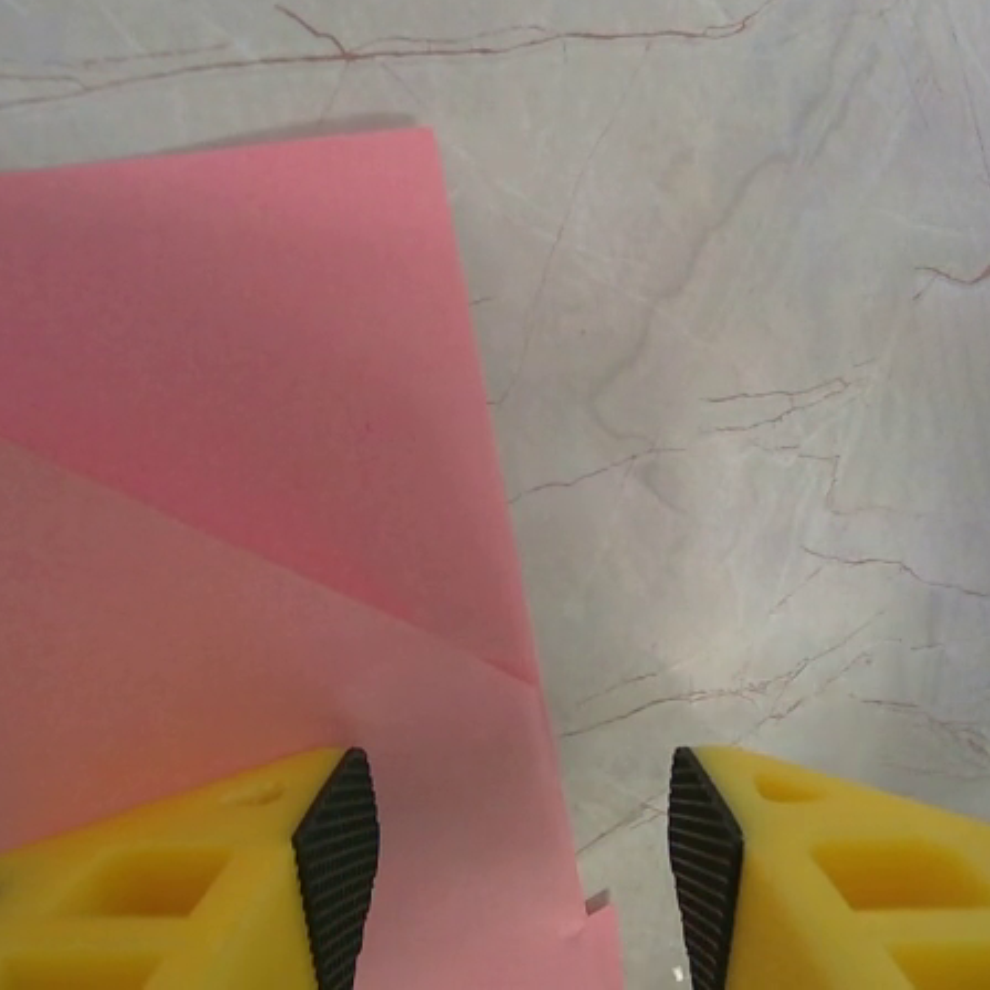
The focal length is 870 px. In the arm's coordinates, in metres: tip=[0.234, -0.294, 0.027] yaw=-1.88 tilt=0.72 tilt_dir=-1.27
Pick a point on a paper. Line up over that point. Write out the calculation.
Paper: at (160, 513)
Going straight down, the gripper lands at: (461, 757)
Offset right in the picture ≈ -0.033 m
Offset up in the picture ≈ 0.031 m
Picture right, in the arm's axes = (cos(yaw), sin(yaw)) = (cos(-1.88), sin(-1.88)) = (-0.304, -0.953)
Picture up, in the arm's axes = (-sin(yaw), cos(yaw)) = (0.953, -0.304)
Move = offset right · picture right + offset up · picture up = -0.033 · (-0.304, -0.953) + 0.031 · (0.953, -0.304) = (0.040, 0.022) m
Goal = tip + move = (0.234, -0.294) + (0.040, 0.022) = (0.274, -0.272) m
Length of the move = √(0.040² + 0.022²) = 0.046 m
Already lined up (within 0.02 m)? 0.046 ≥ 0.02, so no
